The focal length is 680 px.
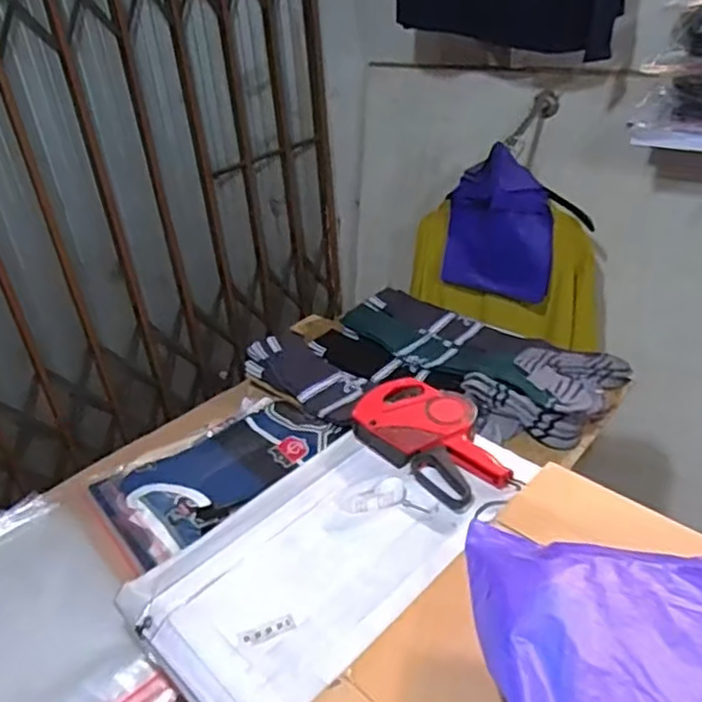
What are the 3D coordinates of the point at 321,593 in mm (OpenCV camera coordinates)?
(-33, 269, 749)

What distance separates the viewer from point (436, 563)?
2.512 feet

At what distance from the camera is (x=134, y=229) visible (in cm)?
187.5

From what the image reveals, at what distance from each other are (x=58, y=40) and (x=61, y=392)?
914mm

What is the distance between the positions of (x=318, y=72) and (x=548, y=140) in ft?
2.48

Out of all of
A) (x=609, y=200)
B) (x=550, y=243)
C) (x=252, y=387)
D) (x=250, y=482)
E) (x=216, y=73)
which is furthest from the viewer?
(x=216, y=73)

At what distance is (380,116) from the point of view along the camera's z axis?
1.97 meters

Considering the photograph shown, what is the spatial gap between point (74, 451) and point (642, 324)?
1615 millimetres

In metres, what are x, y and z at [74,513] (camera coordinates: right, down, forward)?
(-0.422, 0.248, 1.032)

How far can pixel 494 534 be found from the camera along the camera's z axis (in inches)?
27.13

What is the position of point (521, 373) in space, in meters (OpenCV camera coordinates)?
(0.288, 0.037, 1.140)

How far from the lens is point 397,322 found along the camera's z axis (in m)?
1.37

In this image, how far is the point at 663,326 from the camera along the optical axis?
1.69 m

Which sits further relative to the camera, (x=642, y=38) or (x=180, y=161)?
(x=180, y=161)

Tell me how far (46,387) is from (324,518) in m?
1.31

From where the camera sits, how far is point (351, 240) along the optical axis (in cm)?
221.7

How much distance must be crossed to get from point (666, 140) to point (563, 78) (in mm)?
464

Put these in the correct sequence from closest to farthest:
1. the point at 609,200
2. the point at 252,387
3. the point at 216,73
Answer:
the point at 252,387
the point at 609,200
the point at 216,73

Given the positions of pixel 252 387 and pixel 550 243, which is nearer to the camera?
pixel 252 387

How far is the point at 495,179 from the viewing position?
57.35 inches

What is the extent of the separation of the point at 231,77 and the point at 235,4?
0.19 metres

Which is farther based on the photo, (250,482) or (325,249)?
(325,249)

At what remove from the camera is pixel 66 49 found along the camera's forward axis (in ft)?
5.31
